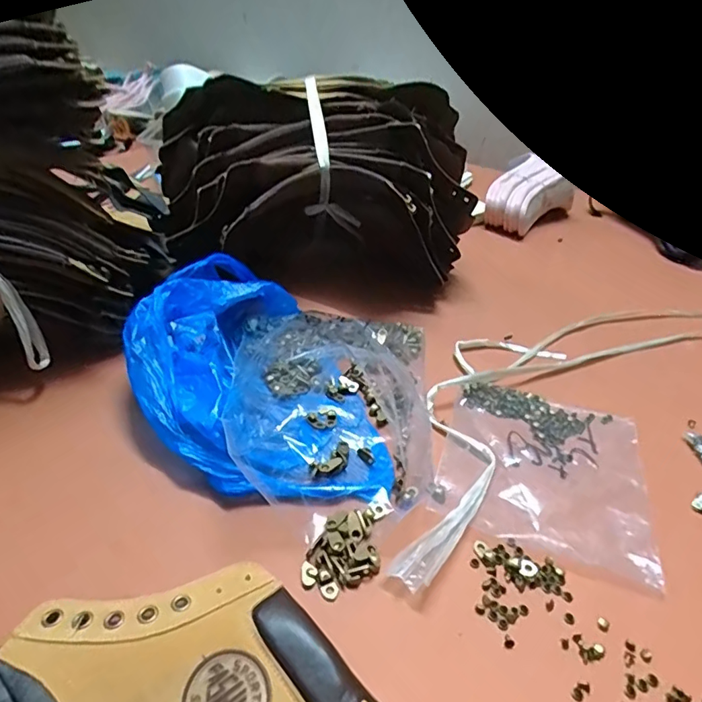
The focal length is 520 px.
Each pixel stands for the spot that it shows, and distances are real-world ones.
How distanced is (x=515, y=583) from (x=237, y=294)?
317mm

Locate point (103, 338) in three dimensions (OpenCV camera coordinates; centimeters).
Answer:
(-21.7, -1.1, 45.1)

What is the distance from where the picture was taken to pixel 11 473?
1.159 ft

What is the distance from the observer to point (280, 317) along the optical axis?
0.49m

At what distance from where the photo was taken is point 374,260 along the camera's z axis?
60.4cm

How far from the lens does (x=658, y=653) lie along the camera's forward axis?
0.895 feet

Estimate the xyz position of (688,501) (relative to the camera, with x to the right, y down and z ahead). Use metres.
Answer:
(0.233, 0.104, 0.357)

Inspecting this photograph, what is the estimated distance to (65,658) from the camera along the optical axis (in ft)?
0.78

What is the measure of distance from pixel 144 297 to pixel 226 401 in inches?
4.87

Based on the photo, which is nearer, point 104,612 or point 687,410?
point 104,612

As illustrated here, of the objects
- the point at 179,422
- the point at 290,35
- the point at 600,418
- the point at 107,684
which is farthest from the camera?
the point at 290,35

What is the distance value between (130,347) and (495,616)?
0.30m

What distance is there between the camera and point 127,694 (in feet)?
0.77

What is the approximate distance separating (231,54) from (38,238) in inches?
32.87

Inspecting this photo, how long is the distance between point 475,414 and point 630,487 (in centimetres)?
11.9

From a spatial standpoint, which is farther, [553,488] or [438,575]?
[553,488]

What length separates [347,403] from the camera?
0.42 metres

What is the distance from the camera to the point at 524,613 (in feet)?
0.94

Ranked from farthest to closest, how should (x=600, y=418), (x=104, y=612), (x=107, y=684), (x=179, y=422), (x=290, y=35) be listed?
(x=290, y=35), (x=600, y=418), (x=179, y=422), (x=104, y=612), (x=107, y=684)

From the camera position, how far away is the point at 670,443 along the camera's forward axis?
0.41 meters

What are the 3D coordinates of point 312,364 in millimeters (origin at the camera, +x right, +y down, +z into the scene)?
(-34, 11, 451)

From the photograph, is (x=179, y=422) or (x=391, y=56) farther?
(x=391, y=56)

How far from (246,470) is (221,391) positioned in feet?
0.19
